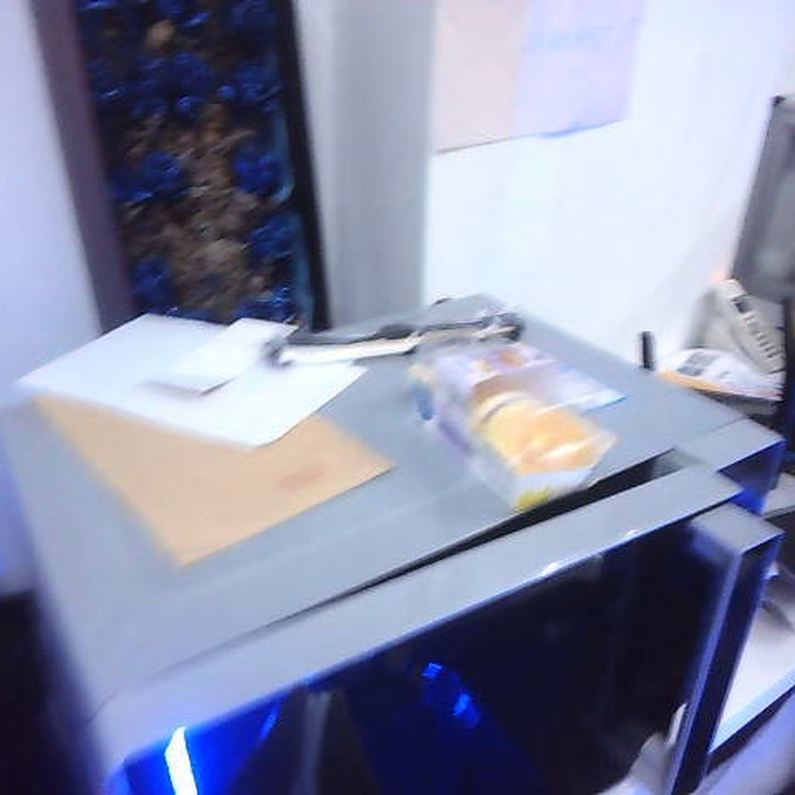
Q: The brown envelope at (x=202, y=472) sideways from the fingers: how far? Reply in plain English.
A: 10.7 cm to the left or so.
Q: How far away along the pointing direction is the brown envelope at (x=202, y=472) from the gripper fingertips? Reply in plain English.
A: It's 31.0 cm.
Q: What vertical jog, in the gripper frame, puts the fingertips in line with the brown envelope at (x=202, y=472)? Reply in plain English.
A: It's 18.0 cm down.
